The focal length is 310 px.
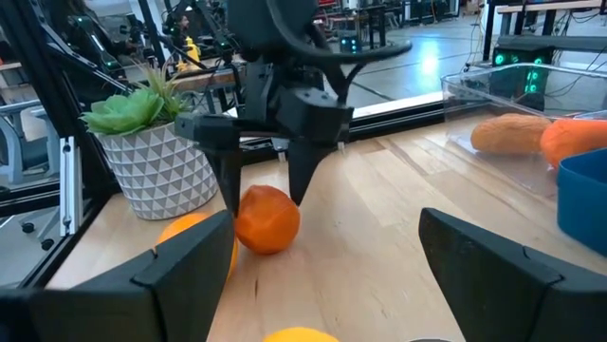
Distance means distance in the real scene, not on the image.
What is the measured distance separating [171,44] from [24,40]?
1.502 meters

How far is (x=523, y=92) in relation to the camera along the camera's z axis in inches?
20.56

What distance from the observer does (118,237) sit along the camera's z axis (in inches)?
15.71

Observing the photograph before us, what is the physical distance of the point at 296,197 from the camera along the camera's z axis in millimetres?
333

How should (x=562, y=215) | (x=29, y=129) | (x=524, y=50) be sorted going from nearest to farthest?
(x=562, y=215), (x=29, y=129), (x=524, y=50)

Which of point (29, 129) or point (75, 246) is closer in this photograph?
point (75, 246)

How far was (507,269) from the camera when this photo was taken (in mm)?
68

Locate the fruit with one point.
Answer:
(267,220)

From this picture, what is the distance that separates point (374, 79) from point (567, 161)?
4.365m

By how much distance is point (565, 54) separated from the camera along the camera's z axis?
9.476 feet

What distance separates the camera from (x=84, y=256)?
14.65 inches

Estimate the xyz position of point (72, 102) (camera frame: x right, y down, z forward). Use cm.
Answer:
(-33.9, -9.8, 45.0)

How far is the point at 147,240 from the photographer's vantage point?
1.253ft

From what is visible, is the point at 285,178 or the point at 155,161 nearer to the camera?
the point at 155,161

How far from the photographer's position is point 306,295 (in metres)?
0.273

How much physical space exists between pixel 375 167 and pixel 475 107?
0.512 ft

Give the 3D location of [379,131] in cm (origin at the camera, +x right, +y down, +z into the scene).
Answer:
(14.4, -6.9, 57.2)

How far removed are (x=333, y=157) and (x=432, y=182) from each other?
0.563 ft
